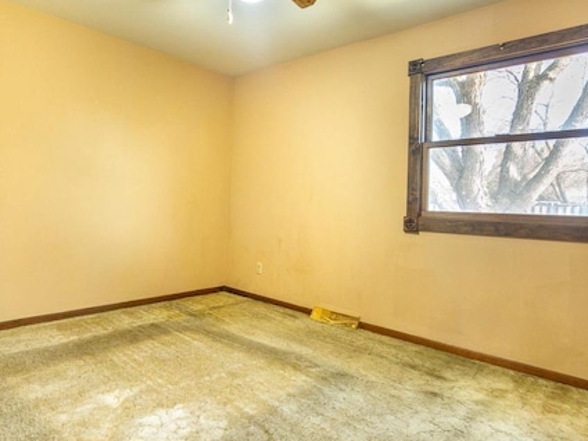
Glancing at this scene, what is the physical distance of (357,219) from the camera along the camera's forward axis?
3529mm

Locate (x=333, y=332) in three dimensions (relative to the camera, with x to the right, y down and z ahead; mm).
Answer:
(322, 927, 3351)

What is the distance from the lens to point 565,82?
2.58 meters

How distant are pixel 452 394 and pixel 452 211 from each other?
4.33 ft

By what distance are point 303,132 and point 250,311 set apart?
1.84m

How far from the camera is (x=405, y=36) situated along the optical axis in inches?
127

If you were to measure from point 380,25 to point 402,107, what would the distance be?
68 cm

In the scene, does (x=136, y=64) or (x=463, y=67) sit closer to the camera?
(x=463, y=67)

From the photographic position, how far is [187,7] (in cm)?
291

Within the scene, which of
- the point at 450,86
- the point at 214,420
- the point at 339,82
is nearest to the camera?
the point at 214,420

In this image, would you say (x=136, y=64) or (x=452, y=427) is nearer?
(x=452, y=427)

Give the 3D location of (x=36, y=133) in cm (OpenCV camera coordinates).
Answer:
(-208, -70, 308)

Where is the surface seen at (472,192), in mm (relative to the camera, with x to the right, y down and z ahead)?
(1311, -215, 2977)

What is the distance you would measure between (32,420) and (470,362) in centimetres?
263

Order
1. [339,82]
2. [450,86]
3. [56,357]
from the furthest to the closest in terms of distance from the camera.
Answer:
[339,82] → [450,86] → [56,357]

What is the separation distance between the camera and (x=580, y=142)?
253 cm

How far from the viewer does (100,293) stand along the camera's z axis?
355 cm

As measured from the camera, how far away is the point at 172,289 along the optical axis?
4.14m

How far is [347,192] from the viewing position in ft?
11.8

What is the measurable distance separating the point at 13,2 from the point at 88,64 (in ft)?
2.15

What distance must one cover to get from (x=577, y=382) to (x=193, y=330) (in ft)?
8.61

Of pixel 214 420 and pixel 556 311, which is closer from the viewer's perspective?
pixel 214 420

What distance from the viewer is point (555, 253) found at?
2.59 metres
